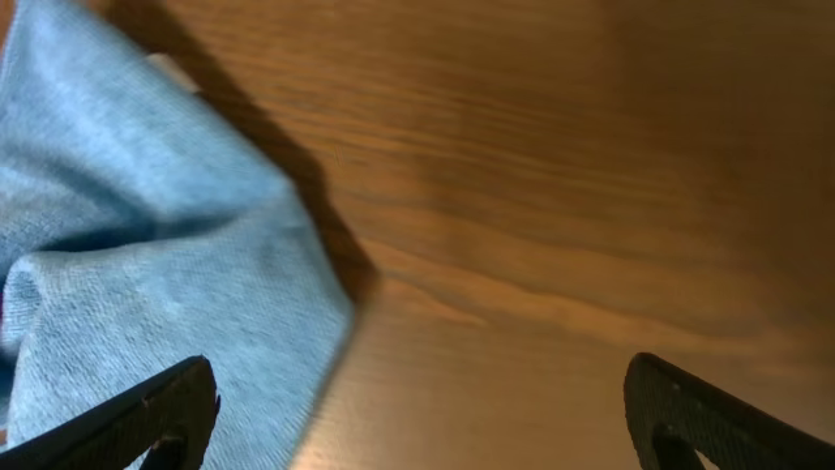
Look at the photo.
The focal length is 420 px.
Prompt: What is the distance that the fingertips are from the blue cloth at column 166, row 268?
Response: 6.2 inches

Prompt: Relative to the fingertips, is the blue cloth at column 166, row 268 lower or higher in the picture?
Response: higher

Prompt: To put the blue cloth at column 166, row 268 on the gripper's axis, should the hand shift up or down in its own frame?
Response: down

